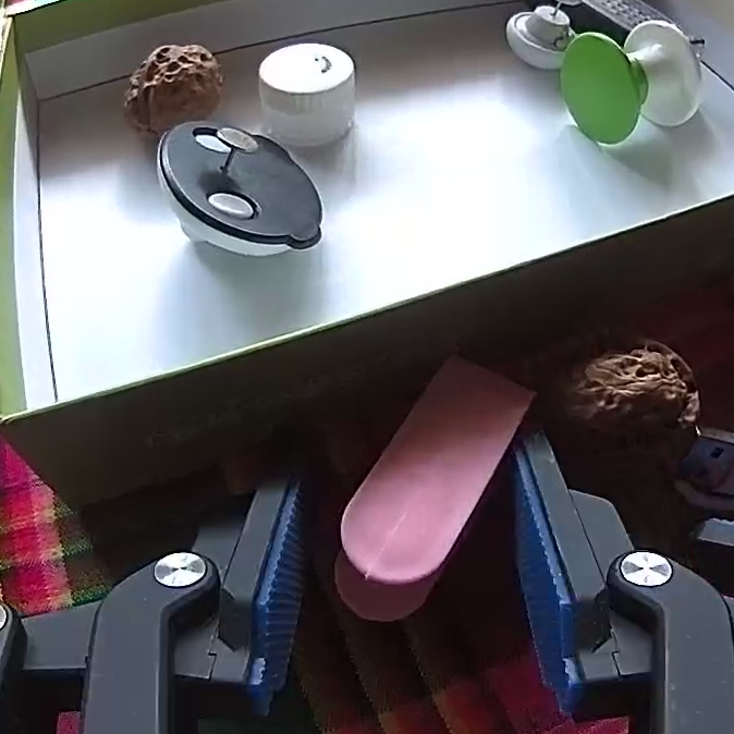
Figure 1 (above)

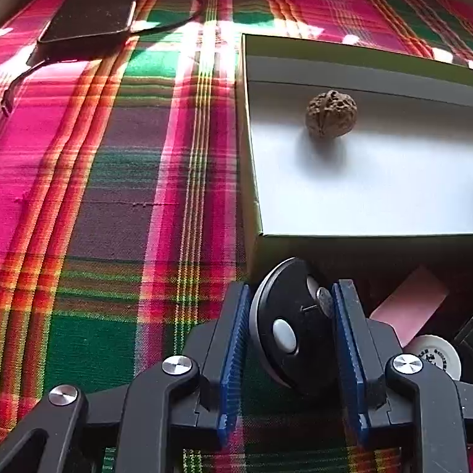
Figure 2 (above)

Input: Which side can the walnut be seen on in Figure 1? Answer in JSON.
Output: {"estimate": "left"}
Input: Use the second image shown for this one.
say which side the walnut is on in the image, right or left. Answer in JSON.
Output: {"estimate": "right"}
